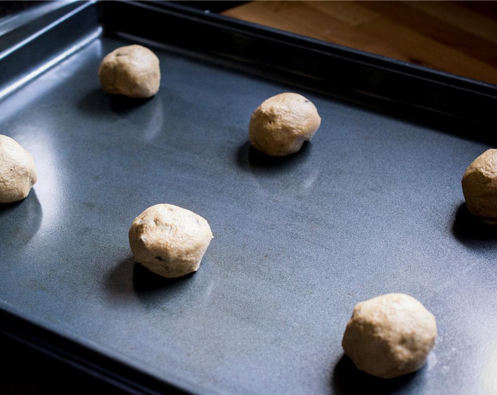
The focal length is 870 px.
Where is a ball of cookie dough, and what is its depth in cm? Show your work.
Location: (389, 335)
Edge pixels: (344, 349), (435, 321)
Span in pixels = √((435 - 344)² + (349 - 321)²) = 95 px
True span ≈ 4.1 cm
Distance from the camera = focal length · true span / span in pixels = 870 · 4.1 / 95 = 37.5 cm
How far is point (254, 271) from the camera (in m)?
0.43
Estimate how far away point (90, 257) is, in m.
0.43
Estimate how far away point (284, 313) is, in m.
0.41
